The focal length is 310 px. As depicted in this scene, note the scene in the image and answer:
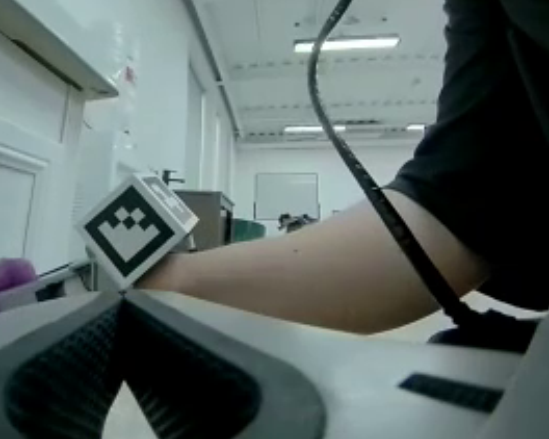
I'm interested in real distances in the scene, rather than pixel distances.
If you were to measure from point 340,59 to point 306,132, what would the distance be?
5.568 feet

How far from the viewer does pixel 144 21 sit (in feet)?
5.63

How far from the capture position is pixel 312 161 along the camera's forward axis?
5985 mm

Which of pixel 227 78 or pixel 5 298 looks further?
pixel 227 78

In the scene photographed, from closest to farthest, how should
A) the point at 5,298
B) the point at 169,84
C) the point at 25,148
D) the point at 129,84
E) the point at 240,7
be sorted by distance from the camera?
the point at 5,298 < the point at 25,148 < the point at 129,84 < the point at 169,84 < the point at 240,7

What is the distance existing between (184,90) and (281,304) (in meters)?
2.92

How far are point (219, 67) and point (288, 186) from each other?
262.6 centimetres

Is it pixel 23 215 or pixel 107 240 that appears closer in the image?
pixel 107 240

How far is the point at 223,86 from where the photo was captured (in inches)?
172.32

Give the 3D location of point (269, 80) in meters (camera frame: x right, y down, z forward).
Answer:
(0.031, -2.046, 4.613)

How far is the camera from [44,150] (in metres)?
0.29

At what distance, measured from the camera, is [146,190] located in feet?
0.74

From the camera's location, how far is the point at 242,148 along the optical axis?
5971mm

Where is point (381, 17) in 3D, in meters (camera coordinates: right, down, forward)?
(1.470, -2.247, 3.556)

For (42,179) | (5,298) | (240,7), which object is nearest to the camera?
(5,298)

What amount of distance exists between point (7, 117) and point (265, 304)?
12.28 inches

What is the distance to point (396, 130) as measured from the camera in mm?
6463

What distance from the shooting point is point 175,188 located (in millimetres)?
2144

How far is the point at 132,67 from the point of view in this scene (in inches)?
39.62

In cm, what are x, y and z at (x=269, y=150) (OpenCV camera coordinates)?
(-5.9, -124.6, 598.3)

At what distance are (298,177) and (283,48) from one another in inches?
95.99

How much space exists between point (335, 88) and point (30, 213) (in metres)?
5.40
